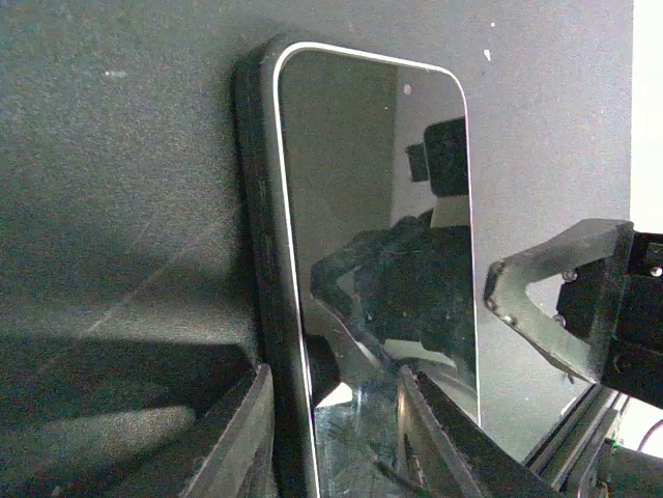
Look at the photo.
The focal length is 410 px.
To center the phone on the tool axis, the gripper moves 0.4 cm right and 5.3 cm up.
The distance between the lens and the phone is 10.3 cm.
